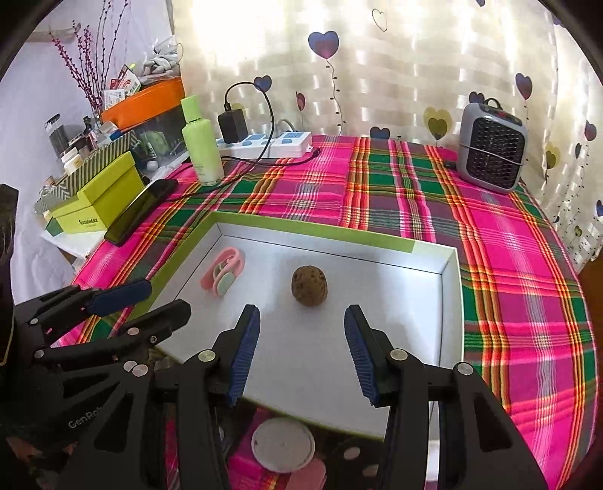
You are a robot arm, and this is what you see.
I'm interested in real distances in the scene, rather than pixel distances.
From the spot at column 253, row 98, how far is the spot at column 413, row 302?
55.3 cm

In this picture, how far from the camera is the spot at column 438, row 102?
34.6 cm

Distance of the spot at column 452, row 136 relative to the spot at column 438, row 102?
8.1 cm

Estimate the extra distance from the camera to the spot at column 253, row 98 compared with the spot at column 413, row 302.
29.8 cm

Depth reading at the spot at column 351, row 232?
19.0 cm

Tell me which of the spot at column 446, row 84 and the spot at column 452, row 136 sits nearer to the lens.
the spot at column 446, row 84

